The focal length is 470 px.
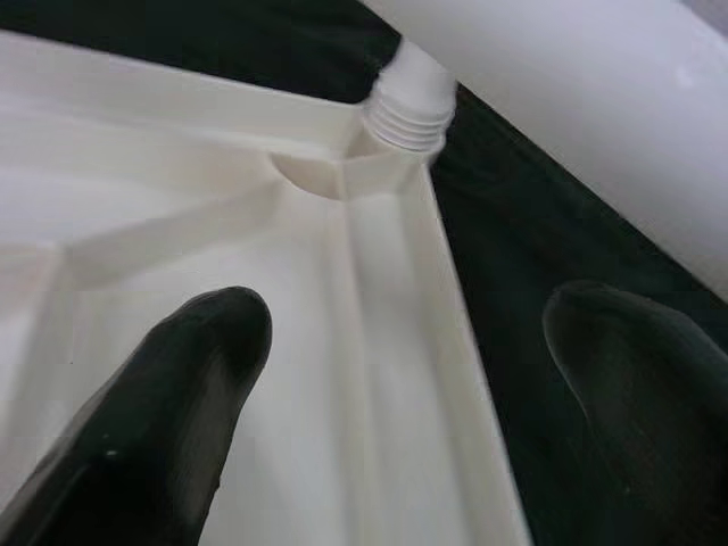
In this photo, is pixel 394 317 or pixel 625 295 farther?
pixel 394 317

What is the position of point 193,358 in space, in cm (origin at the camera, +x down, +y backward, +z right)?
(1.3, -6.9, -2.5)

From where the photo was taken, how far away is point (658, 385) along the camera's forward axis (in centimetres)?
6.8

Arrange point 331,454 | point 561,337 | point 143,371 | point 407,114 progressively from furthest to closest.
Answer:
point 407,114
point 331,454
point 561,337
point 143,371

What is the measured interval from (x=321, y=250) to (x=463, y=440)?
4.41 inches

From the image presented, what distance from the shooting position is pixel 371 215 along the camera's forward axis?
0.264m

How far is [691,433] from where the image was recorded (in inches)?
2.43

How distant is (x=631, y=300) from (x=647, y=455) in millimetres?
26

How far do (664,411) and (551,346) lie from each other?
1.34 inches

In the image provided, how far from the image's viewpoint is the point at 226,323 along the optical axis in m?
0.080

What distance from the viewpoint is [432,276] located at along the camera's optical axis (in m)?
0.239

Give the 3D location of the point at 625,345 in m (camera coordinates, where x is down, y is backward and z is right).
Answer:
(0.012, -0.075, 0.042)

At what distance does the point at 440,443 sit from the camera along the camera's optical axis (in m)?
0.195

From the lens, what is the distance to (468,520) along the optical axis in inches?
7.00

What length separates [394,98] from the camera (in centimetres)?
24.5

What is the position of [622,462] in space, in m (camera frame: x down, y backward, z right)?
(0.031, -0.075, 0.042)

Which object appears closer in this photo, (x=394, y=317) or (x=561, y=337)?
(x=561, y=337)

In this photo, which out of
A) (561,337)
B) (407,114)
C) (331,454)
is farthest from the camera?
(407,114)

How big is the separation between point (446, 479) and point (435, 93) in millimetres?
186

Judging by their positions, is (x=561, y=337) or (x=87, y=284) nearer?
(x=561, y=337)

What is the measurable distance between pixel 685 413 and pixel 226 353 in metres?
0.068

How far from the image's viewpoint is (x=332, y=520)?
0.165 metres

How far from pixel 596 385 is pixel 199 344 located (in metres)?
0.068
